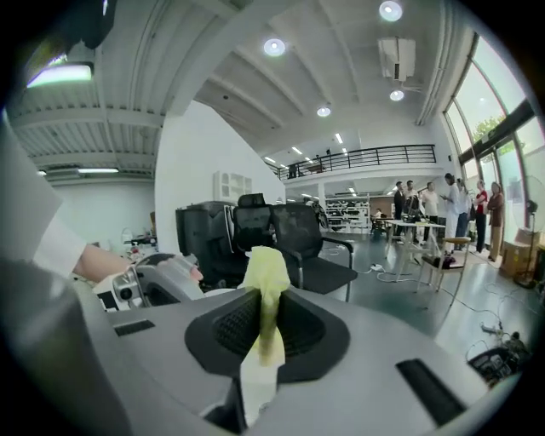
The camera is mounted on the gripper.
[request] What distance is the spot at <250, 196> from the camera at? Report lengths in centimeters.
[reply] 152.8 cm
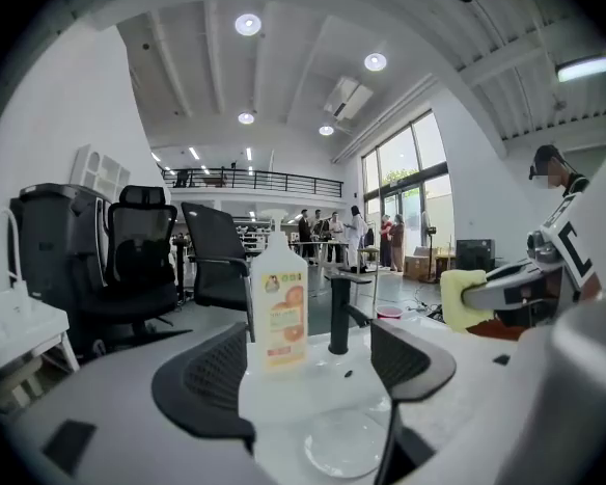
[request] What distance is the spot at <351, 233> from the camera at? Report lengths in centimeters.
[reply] 400.1 cm
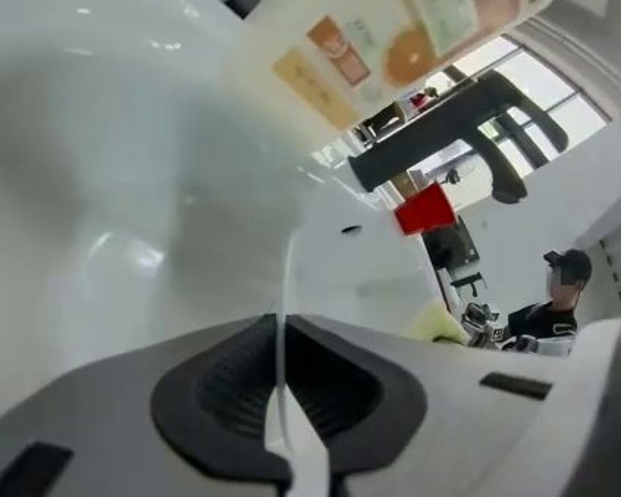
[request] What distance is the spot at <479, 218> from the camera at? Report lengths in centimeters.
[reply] 301.7 cm
